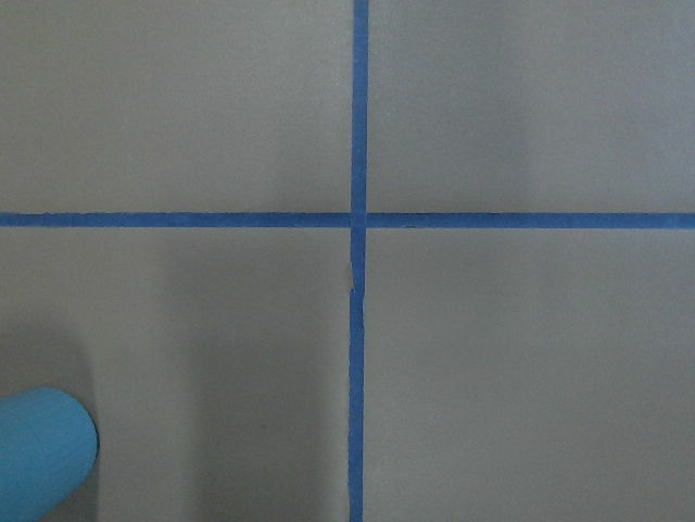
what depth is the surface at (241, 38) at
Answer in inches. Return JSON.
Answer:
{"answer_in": 13.4}
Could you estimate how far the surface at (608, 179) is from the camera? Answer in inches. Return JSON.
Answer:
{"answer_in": 12.7}
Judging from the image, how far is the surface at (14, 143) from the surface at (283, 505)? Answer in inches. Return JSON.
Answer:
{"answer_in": 12.3}
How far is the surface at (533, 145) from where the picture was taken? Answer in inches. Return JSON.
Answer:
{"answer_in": 12.9}
